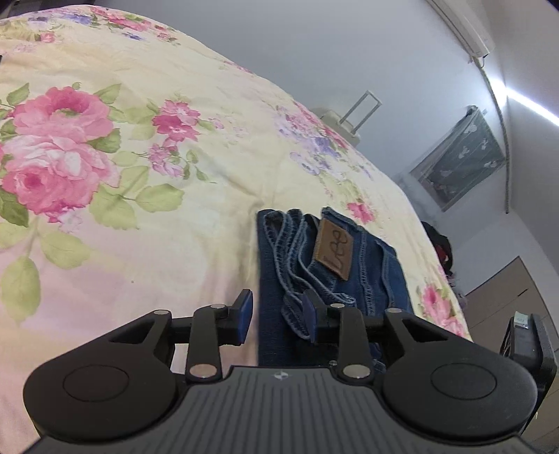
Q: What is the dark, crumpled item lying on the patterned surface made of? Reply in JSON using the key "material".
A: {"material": "fabric"}
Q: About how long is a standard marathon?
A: A marathon is about 42.2 kilometres long.
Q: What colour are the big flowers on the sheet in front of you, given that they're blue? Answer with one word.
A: Pink
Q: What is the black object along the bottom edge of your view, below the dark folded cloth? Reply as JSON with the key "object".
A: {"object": "robot gripper"}
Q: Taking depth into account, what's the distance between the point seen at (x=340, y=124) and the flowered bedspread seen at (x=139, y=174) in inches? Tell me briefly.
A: About 75.1 in apart.
